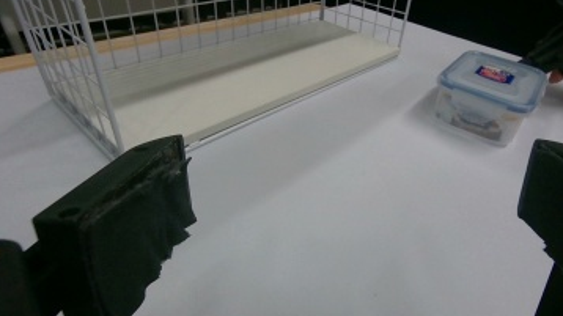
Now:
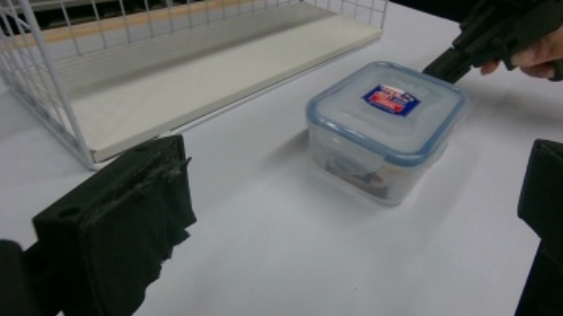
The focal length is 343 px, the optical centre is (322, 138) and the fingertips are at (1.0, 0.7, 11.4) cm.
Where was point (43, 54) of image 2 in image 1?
[94, 64]
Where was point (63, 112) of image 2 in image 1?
[106, 119]
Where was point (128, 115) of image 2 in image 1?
[161, 125]
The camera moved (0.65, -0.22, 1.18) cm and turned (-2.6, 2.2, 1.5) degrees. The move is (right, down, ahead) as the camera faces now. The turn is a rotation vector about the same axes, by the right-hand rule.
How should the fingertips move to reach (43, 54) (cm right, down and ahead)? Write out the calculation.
In image 1: (94, 64)
Lens distortion: small
With the camera's turn undone = (94, 64) rotated by (2.6, -2.2, -1.5) degrees = (70, 52)
Shift in x = 70 − 43 = 27 px
Pixels from centre = 70 − 322 = -252 px
Depth = (focal length × move right − pixels from centre × move ahead) ÷ shift = (343 × 0.65 − (-252) × 1.18) ÷ 27 = (222.95 − (-297.36)) ÷ 27 = 520.31 ÷ 27 = 19.3 cm
Right of the camera ≈ -15.9 cm
Down from the camera ≈ -4.8 cm
From the fingertips = (right, down, depth) − fingertips = (-15.9, -4.8, 19.3) − (1.0, 0.7, 11.4) = (-16.9, -5.5, 7.9) cm
If I closed now, would that point be between the fingertips? no
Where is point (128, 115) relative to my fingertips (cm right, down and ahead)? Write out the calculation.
In image 1: (161, 125)
Lens distortion: small
With the camera's turn undone = (161, 125) rotated by (2.6, -2.2, -1.5) degrees = (144, 113)
Shift in x = 144 − 128 = 16 px
Pixels from centre = 144 − 322 = -178 px
Depth = (focal length × move right − pixels from centre × move ahead) ÷ shift = (343 × 0.65 − (-178) × 1.18) ÷ 16 = (222.95 − (-210.04)) ÷ 16 = 432.99 ÷ 16 = 27.1 cm
Right of the camera ≈ -15.5 cm
Down from the camera ≈ -1.8 cm
From the fingertips = (right, down, depth) − fingertips = (-15.5, -1.8, 27.1) − (1.0, 0.7, 11.4) = (-16.5, -2.5, 15.7) cm
If I closed now, would that point be between the fingertips? no
